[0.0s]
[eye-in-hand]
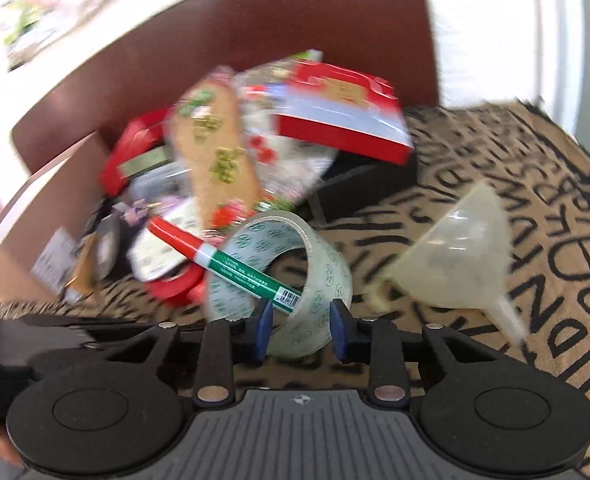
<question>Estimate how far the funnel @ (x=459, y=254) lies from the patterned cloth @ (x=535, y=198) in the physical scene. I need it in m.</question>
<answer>0.152 m</answer>
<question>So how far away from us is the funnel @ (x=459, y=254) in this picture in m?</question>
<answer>0.135 m</answer>
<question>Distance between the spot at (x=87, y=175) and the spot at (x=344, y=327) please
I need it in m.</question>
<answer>0.478 m</answer>
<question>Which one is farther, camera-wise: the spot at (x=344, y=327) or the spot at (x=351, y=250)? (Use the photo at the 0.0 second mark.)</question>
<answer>the spot at (x=351, y=250)</answer>
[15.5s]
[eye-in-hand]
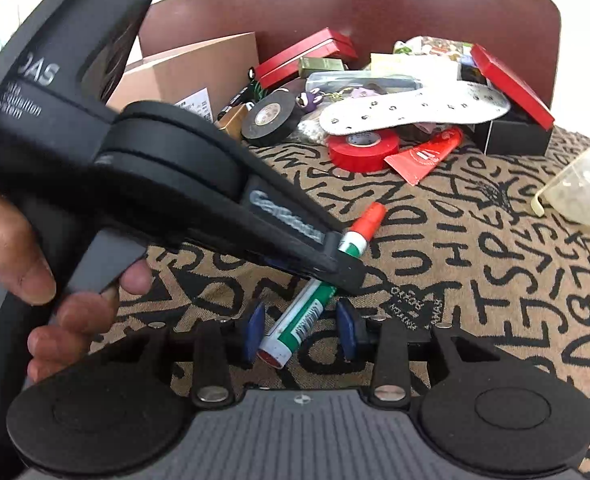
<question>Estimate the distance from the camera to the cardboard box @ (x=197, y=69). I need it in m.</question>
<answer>0.344 m</answer>
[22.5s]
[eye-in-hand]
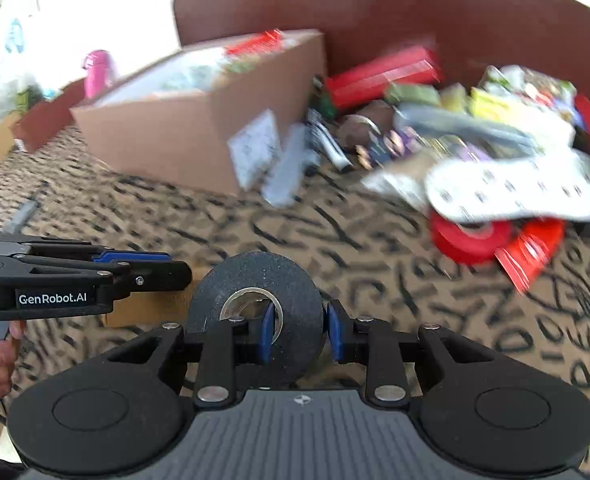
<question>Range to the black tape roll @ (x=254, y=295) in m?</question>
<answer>0.149 m</answer>
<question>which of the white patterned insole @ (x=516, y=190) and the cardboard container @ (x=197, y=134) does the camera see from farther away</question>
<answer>the cardboard container</answer>
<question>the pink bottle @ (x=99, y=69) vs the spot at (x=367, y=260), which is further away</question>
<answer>the pink bottle @ (x=99, y=69)</answer>
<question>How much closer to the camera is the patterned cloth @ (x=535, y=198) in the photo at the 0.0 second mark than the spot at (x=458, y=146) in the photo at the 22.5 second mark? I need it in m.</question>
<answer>0.048 m</answer>
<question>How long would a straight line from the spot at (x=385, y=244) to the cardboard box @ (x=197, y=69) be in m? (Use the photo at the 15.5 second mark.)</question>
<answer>0.333 m</answer>
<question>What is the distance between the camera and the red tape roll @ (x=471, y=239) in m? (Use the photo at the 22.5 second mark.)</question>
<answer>0.217 m</answer>
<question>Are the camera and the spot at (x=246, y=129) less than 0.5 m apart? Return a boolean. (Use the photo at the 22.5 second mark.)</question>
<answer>true</answer>
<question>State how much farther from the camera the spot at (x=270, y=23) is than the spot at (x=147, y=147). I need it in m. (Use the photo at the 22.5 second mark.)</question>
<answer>0.096 m</answer>
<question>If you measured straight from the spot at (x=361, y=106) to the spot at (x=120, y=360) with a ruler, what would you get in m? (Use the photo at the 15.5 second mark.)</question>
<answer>0.304 m</answer>
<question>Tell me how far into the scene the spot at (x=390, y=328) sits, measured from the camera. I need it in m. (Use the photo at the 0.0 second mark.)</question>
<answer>0.089 m</answer>
